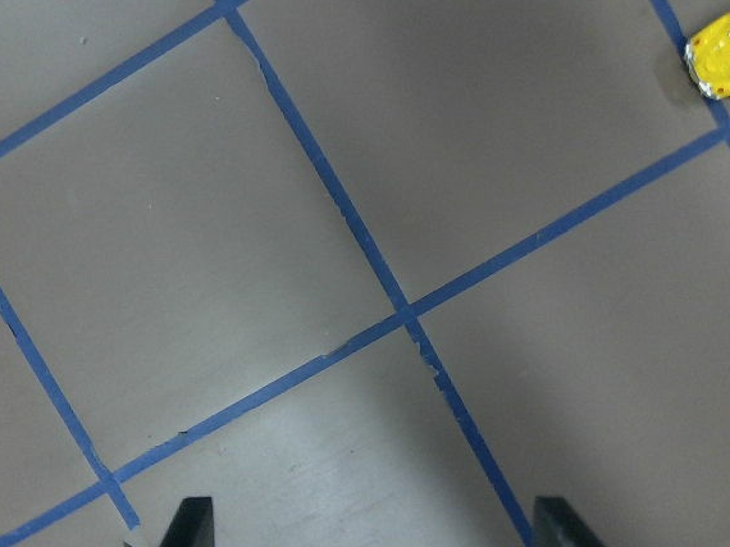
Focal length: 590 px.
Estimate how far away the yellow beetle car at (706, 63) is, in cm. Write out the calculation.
Physical size ≈ 4.4 cm
Edge pixels: (706, 26), (706, 96)
Size in the image = 96 − 26 = 70 px
Distance = focal length × physical size / size in the image = 590 × 4.4 / 70 = 37.1 cm
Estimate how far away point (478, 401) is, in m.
0.410
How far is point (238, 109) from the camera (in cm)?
40.4
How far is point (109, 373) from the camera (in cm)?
41.8
